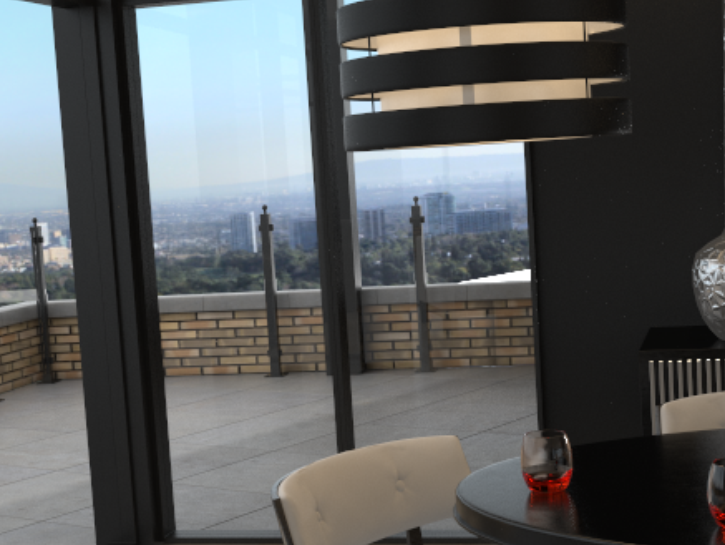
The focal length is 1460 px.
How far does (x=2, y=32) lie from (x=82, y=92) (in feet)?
1.89

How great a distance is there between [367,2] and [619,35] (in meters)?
2.63

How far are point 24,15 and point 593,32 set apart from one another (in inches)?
104

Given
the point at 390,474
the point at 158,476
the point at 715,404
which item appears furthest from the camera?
the point at 158,476

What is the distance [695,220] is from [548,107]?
2.66m

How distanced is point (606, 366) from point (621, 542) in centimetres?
286

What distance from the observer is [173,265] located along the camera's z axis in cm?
549

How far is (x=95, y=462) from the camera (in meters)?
5.30

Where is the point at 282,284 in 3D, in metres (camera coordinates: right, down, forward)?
(-0.29, 0.05, 5.40)

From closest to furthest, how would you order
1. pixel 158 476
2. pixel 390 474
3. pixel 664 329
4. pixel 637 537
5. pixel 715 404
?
pixel 637 537 < pixel 390 474 < pixel 715 404 < pixel 664 329 < pixel 158 476

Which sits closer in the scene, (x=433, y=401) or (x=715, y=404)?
(x=715, y=404)

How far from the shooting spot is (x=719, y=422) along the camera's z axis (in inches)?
134

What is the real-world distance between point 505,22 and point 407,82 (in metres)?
0.20

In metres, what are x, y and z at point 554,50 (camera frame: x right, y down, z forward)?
(0.33, -0.38, 2.50)

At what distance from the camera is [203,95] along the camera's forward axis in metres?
5.41

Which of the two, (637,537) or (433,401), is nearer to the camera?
(637,537)

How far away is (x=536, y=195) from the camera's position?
5152 millimetres

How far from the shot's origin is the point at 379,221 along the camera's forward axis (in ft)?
17.4

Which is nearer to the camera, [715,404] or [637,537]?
[637,537]

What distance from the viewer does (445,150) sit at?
5.21 meters

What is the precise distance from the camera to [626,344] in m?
5.12

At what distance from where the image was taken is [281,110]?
17.5 feet

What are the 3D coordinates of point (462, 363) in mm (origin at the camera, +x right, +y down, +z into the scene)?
(359, 326, 5263)
